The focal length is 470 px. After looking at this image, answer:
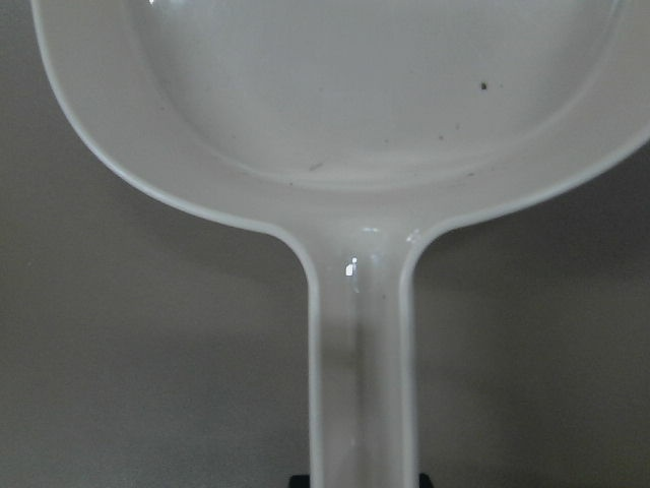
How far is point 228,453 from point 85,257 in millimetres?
124

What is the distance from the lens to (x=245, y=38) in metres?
0.196

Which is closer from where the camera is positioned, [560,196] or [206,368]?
[560,196]

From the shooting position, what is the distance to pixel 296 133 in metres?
0.196

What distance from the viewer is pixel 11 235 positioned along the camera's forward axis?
0.824 ft

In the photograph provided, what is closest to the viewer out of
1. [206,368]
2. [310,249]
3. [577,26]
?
[310,249]

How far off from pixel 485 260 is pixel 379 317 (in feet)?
0.223

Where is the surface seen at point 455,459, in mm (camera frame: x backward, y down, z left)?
(-217, 97, -60)

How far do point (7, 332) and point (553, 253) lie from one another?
0.931ft

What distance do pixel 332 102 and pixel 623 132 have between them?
104mm

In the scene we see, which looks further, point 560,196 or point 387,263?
point 560,196

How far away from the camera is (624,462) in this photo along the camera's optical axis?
200mm

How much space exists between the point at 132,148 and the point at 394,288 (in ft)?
0.340

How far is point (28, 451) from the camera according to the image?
0.908 feet

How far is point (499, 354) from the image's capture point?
204mm

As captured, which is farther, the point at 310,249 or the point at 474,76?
the point at 474,76

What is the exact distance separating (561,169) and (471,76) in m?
0.059

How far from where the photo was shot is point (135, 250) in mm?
234

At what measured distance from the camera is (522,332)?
0.200m

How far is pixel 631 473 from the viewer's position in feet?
0.657

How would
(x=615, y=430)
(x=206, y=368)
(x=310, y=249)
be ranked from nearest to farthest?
(x=310, y=249)
(x=615, y=430)
(x=206, y=368)

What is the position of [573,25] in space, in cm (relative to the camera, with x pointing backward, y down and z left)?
(-17.7, -8.3, -9.3)

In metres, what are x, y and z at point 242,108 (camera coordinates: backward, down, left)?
(-0.198, -0.058, 0.035)
